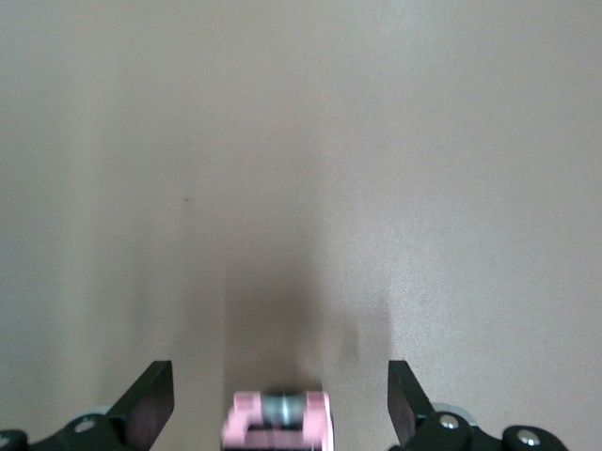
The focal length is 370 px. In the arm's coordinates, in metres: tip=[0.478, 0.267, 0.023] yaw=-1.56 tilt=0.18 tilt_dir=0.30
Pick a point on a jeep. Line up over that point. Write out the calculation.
Jeep: pixel (277, 420)
Where the gripper would land: (286, 354)
Error right in the picture: about -0.003 m
Error up in the picture: about -0.025 m
Picture right, in the arm's axes = (cos(yaw), sin(yaw)) = (cos(-1.56), sin(-1.56)) = (0.011, -1.000)
Picture up, in the arm's axes = (-sin(yaw), cos(yaw)) = (1.000, 0.011)
Move = error right * picture right + error up * picture up = -0.003 * (0.011, -1.000) + (-0.025) * (1.000, 0.011) = (-0.025, 0.003) m
Target = tip + move = (0.478, 0.267) + (-0.025, 0.003) = (0.453, 0.270) m
Length of the move = sqrt((-0.025)^2 + 0.003^2) = 0.025 m
Lined up already (within 0.02 m)? 0.025 >= 0.02, so no
